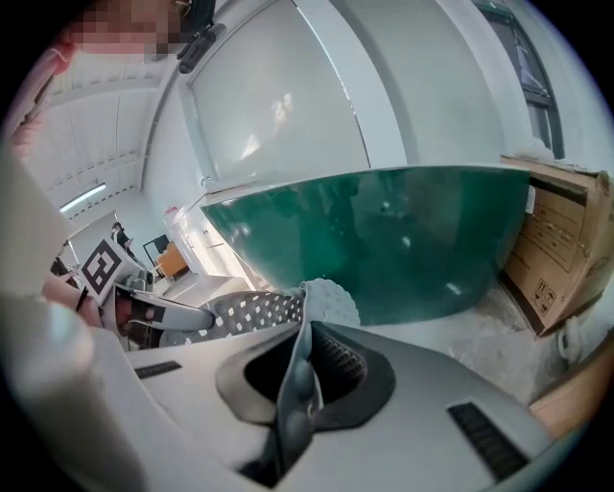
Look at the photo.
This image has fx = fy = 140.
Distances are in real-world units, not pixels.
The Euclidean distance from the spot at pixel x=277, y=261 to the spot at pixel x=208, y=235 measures 0.8m.
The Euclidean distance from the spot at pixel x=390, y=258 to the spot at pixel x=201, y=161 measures 2.0m.
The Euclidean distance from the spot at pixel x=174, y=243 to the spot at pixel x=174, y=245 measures 0.1m.
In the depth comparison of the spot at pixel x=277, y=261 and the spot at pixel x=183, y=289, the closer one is the spot at pixel x=277, y=261.
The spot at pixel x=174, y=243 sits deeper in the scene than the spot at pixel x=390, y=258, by 1.9m.
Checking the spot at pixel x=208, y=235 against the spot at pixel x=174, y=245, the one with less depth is the spot at pixel x=208, y=235.
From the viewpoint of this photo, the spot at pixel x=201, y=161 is 1.3m away.
